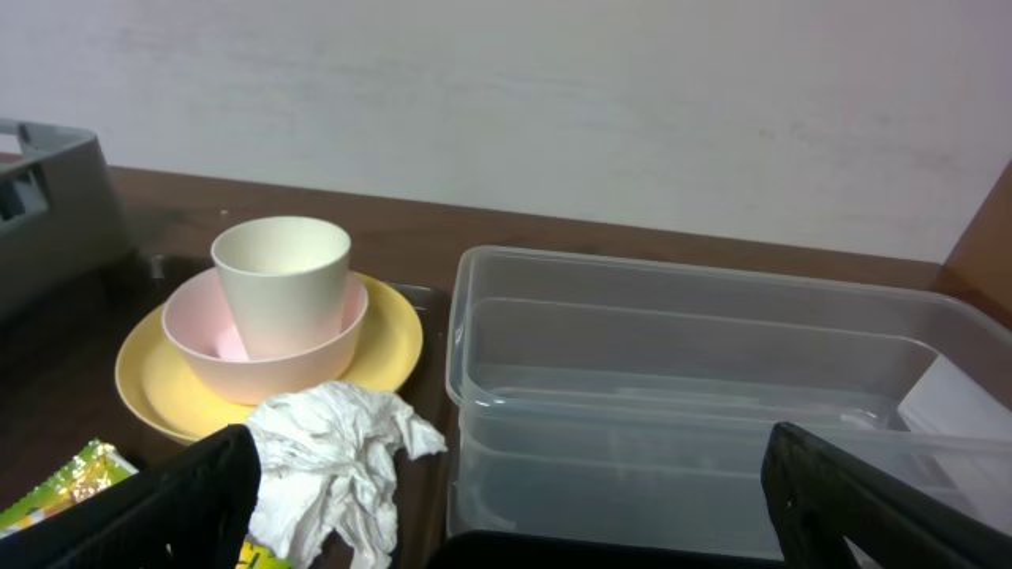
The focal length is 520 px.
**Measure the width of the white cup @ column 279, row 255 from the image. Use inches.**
about 2.7 in

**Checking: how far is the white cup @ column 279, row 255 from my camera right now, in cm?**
about 32.2 cm

